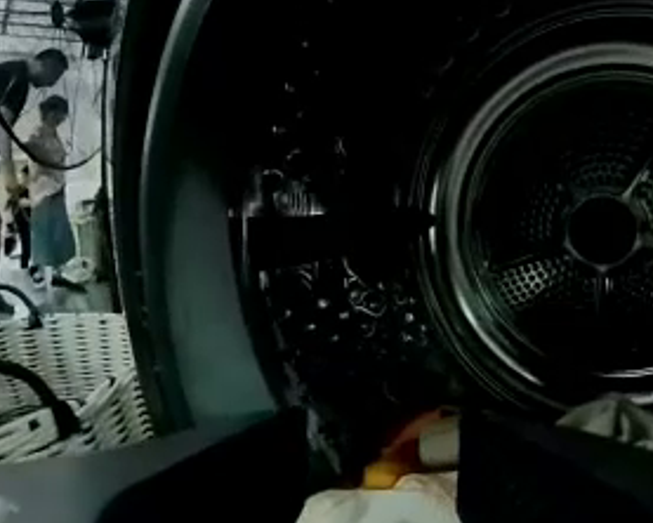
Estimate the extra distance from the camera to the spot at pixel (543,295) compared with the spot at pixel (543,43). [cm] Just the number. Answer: 10.0
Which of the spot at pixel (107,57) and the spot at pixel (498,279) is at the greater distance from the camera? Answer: spot at pixel (107,57)
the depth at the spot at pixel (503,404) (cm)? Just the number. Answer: 49.3
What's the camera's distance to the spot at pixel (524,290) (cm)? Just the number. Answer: 49.1
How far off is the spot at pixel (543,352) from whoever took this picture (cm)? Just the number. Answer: 47.7
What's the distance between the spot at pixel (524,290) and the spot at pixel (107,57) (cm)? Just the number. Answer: 99.4
